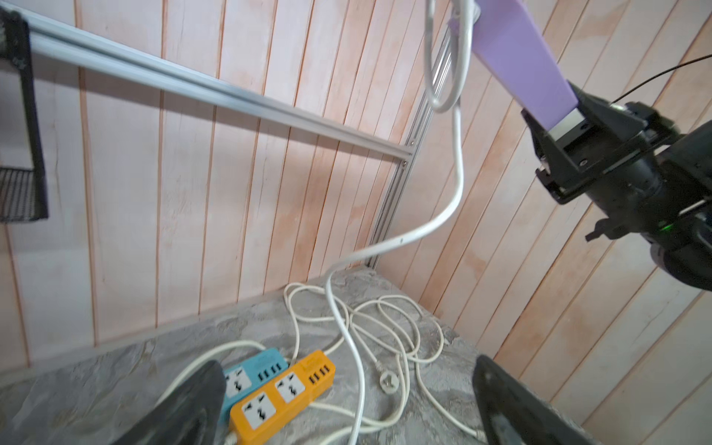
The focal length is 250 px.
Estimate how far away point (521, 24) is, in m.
0.16
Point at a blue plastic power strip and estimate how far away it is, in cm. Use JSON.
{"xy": [256, 371], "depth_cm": 37.9}
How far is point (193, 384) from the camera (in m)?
0.08
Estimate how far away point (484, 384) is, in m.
0.09
